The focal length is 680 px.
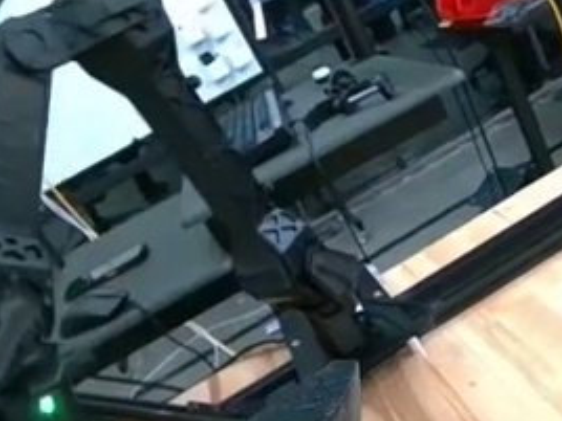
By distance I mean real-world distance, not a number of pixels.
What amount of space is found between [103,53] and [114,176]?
9.470 ft

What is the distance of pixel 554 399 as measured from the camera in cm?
50.0

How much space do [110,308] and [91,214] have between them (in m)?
2.469

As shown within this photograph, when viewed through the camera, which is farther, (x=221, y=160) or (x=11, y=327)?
(x=221, y=160)

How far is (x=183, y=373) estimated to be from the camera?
919 mm

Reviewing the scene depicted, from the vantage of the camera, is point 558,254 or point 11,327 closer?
point 11,327

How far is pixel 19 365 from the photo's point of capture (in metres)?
0.469

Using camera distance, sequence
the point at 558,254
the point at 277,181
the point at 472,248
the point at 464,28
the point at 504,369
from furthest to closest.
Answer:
the point at 464,28 → the point at 277,181 → the point at 472,248 → the point at 558,254 → the point at 504,369

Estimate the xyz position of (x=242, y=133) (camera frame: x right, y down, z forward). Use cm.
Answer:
(-5.6, -12.5, 116.4)

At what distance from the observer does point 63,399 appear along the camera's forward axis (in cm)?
48.8

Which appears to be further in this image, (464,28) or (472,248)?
(464,28)

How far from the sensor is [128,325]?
1023mm

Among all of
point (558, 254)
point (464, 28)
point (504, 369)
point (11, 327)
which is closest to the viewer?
point (11, 327)

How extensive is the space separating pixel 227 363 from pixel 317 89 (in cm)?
61.4

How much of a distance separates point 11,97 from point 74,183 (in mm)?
2972

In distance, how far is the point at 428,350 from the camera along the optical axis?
0.658 metres

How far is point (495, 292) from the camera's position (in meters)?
0.684

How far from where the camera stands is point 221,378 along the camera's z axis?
0.835 m

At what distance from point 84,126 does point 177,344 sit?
2.456 meters

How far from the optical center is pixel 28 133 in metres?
0.522

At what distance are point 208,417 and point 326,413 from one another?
25.14 inches

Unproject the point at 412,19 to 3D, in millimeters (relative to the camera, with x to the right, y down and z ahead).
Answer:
(667, -961, 3464)

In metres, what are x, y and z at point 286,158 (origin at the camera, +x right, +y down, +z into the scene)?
(0.012, -0.075, 1.028)
